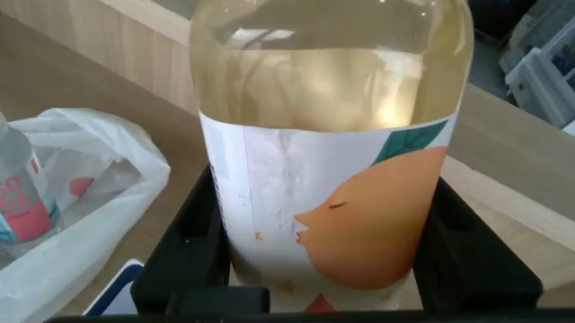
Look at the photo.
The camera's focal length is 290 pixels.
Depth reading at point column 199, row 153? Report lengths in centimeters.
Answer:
46.3 centimetres.
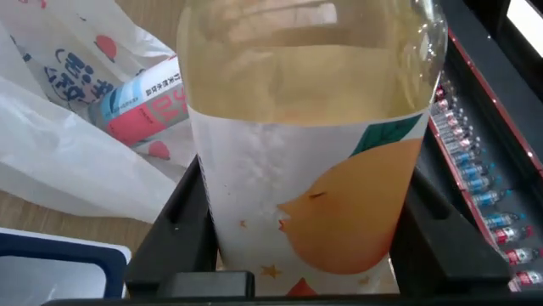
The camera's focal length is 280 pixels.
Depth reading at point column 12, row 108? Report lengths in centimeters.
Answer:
15.6 centimetres.
